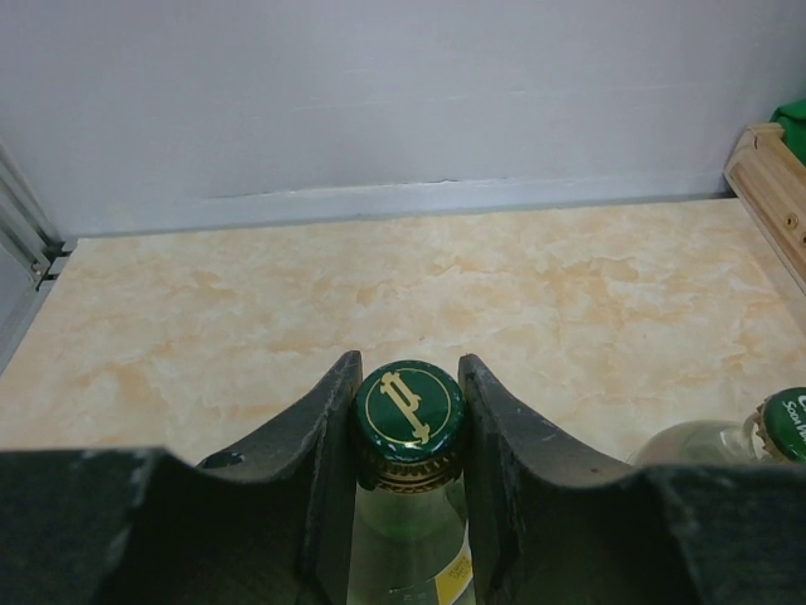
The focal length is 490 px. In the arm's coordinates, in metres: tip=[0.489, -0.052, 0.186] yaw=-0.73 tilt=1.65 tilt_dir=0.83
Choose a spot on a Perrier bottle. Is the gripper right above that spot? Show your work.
Perrier bottle: pixel (409, 415)
Going straight down, the gripper lands at: (429, 549)
Offset right in the picture ≈ 0.001 m
Offset up in the picture ≈ -0.034 m, after correcting for the viewing angle (in raw pixels, the point is above the landing spot)
Picture right, in the arm's axes = (cos(yaw), sin(yaw)) = (cos(-0.73), sin(-0.73)) = (0.745, -0.667)
Picture up, in the arm's axes = (-sin(yaw), cos(yaw)) = (0.667, 0.745)
Move = offset right · picture right + offset up · picture up = 0.001 · (0.745, -0.667) + (-0.034) · (0.667, 0.745) = (-0.022, -0.026) m
Goal = tip + move = (0.489, -0.052) + (-0.022, -0.026) = (0.467, -0.078) m
Length of the move = √((-0.022)² + (-0.026)²) = 0.034 m
Lined up (within 0.02 m)? 0.034 ≥ 0.02, so no
